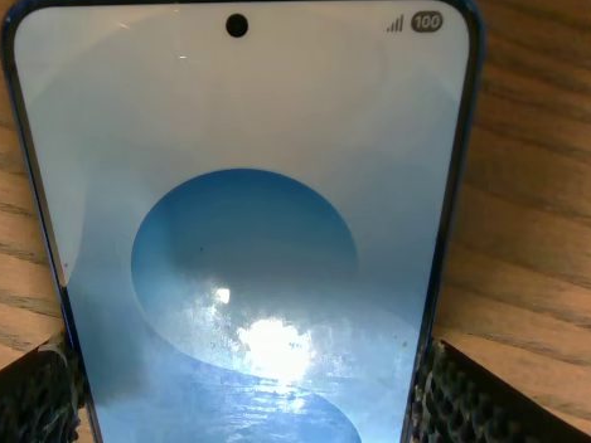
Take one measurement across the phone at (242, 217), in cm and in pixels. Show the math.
True size: about 7.5 cm
Opposite edges: (39, 217), (450, 217)
Size in pixels = 450 - 39 = 411 px
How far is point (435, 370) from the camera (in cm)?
8.7
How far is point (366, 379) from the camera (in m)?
0.085
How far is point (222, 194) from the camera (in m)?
0.070
